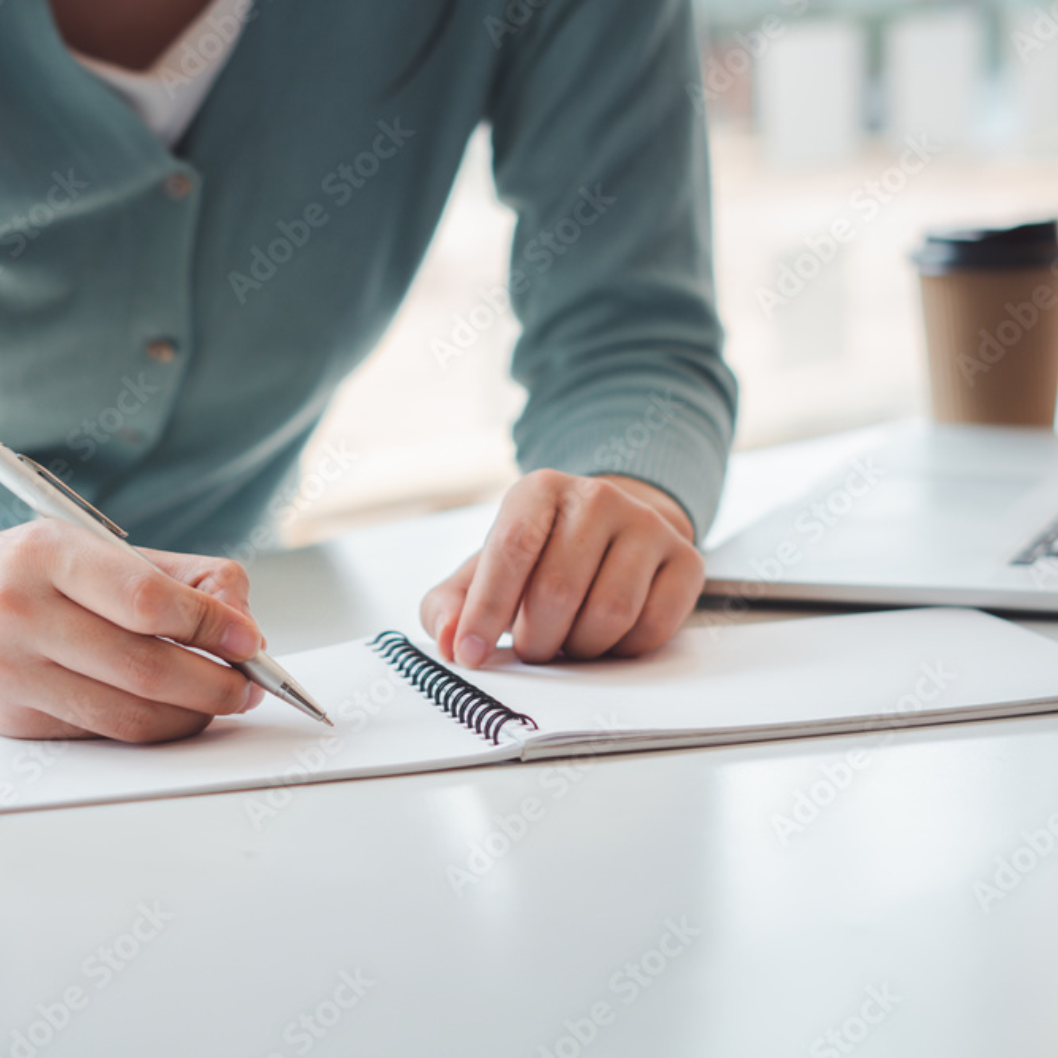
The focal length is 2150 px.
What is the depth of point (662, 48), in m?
0.938
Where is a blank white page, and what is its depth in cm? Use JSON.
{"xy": [57, 774], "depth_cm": 64.5}
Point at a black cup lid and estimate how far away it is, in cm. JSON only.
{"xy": [993, 248], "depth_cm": 106.4}
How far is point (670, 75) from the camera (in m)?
0.938
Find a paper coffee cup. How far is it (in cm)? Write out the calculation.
Location: (995, 322)
Opposite edges: (993, 424), (996, 229)
Size in the image = √((996 − 993)² + (424 − 229)²) = 195 px
Real size ≈ 9.7 cm
Distance from the camera = focal length × real size / size in the image = 2150 × 9.7 / 195 = 106.9 cm
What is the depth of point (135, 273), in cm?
91.5
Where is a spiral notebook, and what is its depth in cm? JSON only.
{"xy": [451, 714], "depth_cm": 68.1}
